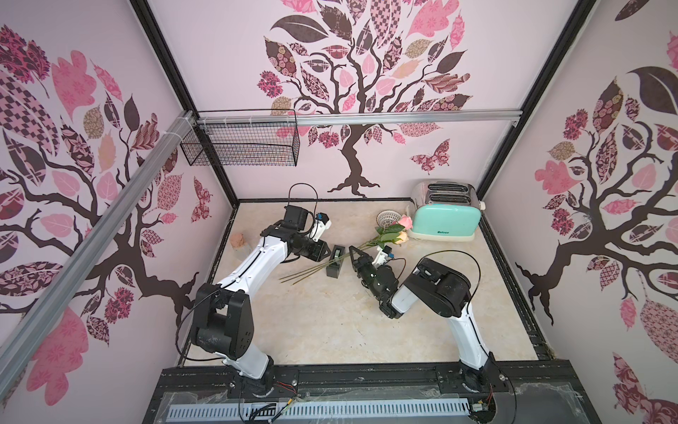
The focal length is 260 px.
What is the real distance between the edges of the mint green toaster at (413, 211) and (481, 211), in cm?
24.9
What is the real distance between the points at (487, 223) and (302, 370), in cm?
101.4
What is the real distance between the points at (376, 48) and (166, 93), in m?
0.680
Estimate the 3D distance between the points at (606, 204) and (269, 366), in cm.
97.0
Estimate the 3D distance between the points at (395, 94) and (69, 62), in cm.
84.4
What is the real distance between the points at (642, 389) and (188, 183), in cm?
135.4
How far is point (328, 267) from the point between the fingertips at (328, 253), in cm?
9.7
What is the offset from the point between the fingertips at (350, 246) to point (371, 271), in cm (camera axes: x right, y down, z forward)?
6.8, 7.6, -7.5
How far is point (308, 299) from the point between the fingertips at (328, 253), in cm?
19.6
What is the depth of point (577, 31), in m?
0.737
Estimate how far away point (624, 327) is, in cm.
62.6
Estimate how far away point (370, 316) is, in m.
0.884
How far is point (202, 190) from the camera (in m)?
1.010
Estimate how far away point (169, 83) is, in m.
0.817
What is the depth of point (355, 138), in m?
1.044
